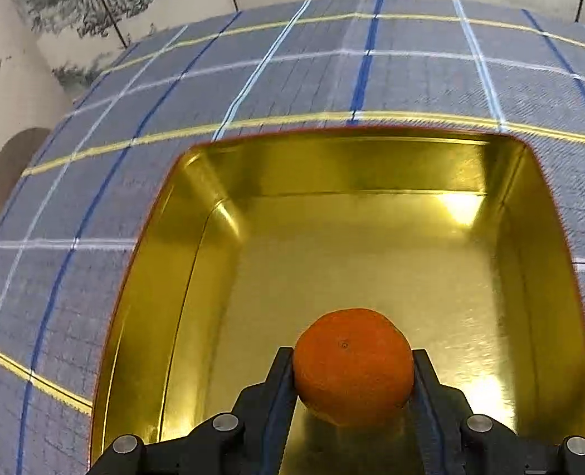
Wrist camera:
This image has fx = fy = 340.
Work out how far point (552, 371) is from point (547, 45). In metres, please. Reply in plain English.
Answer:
Measured in 3D, the distance from point (552, 371) to point (547, 45) is 0.366 metres.
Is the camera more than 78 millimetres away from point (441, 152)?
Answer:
Yes.
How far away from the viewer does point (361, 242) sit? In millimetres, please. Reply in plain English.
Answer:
Seen from the camera, point (361, 242) lies at a depth of 172 millimetres.
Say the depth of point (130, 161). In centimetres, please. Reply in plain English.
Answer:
From the viewpoint of this photo, point (130, 161) is 27.4 centimetres away.
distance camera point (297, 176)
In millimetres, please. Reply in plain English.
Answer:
Seen from the camera, point (297, 176) lies at a depth of 184 millimetres.
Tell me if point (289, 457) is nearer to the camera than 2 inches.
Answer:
No.
